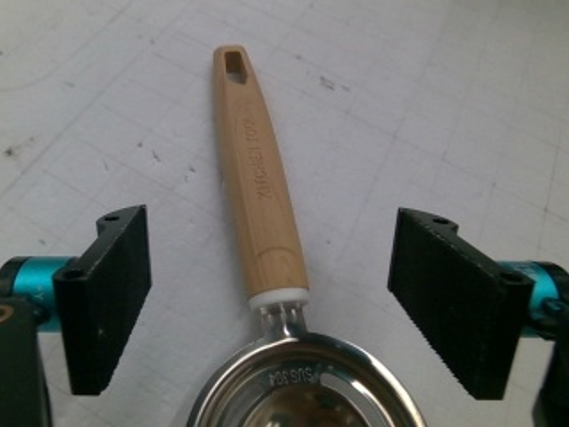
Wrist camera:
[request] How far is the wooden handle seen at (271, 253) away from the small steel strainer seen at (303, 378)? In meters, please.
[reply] 0.040
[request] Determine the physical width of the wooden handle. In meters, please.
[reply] 0.022
